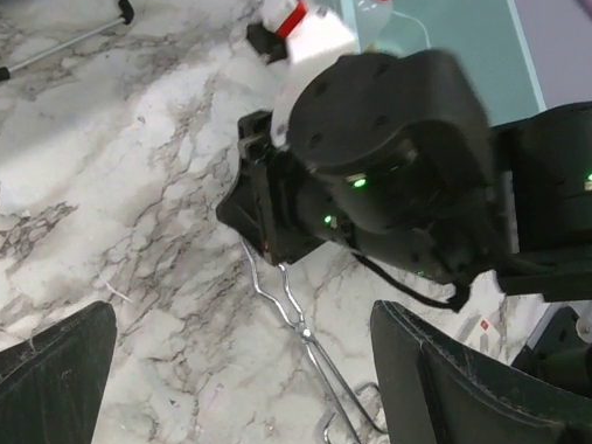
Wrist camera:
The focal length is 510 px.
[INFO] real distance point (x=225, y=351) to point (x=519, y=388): 13 inches.
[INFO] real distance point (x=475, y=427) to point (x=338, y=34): 10 inches.
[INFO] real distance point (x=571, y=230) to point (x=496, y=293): 15 inches.
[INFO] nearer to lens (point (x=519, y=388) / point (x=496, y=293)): Point (x=519, y=388).
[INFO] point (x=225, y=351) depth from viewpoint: 16 inches.
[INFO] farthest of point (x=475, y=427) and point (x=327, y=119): Point (x=327, y=119).
